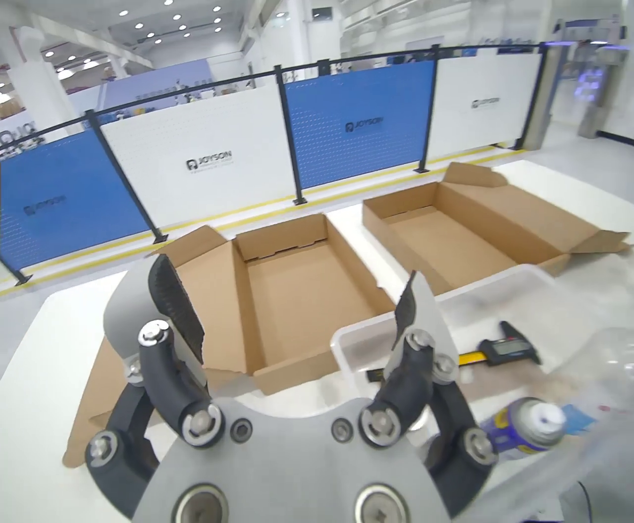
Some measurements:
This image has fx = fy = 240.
What's the depth to the caliper at (505, 349)?
[1] 0.14 m
[2] 0.30 m

[2]

Report the point-to-point distance between pixel (394, 117) and the caliper at (505, 349).
[1] 4.48 m
[2] 2.65 m

[2]

Check which of pixel (320, 152) and pixel (407, 157) is farther from the camera.
[1] pixel (320, 152)
[2] pixel (407, 157)

[2]

Does pixel (524, 89) lie beyond 1.3 m of the camera?
[1] Yes
[2] No

[1]

Need depth of pixel (343, 178) from the camera.
[1] 2.56 m
[2] 4.41 m
[3] 1.48 m

[1]

